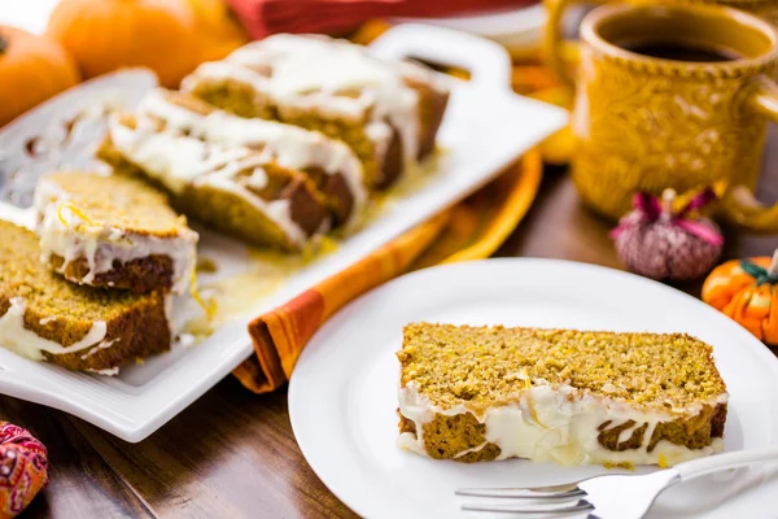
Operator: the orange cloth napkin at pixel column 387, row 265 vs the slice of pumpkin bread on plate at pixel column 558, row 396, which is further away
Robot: the orange cloth napkin
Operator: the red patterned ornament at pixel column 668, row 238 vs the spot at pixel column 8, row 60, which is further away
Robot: the spot at pixel column 8, row 60
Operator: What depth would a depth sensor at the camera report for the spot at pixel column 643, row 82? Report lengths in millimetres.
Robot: about 486 mm
